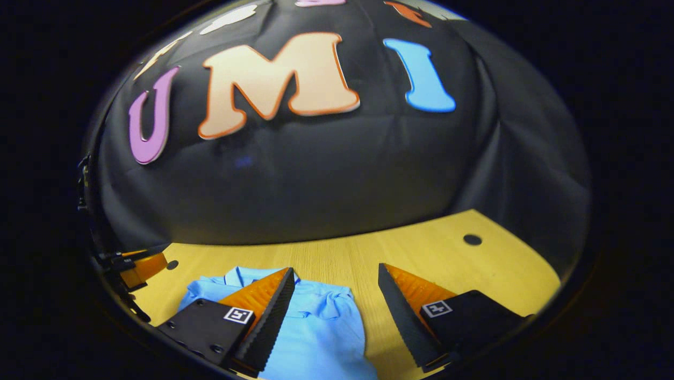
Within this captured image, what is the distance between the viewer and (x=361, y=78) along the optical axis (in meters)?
0.298

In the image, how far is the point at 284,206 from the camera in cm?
37.0

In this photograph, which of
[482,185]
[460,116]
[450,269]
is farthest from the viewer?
[482,185]

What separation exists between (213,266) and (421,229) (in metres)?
0.556

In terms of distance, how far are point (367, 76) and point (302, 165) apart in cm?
27.2

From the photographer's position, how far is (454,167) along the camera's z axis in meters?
0.402

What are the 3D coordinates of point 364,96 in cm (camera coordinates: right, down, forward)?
(5.9, -22.4, 31.1)

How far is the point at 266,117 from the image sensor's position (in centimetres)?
29.2

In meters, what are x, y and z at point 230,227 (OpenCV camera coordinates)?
(-0.276, 0.108, 0.376)

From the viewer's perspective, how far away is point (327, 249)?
38.1 centimetres

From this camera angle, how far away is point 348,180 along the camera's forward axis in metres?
0.367

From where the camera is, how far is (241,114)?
27.7 cm

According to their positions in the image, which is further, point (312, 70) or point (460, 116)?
point (460, 116)

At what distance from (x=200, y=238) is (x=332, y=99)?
1.809 ft

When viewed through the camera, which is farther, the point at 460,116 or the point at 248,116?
the point at 460,116

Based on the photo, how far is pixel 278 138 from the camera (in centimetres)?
31.3

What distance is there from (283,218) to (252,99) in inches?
12.08

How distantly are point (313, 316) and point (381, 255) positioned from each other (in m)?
0.202

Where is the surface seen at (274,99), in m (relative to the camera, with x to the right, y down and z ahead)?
(-0.123, -0.206, 0.281)

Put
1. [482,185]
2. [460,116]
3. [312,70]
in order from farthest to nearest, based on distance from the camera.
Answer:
[482,185], [460,116], [312,70]

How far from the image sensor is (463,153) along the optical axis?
0.392 meters

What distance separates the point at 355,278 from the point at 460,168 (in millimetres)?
440

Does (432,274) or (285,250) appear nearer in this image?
(432,274)
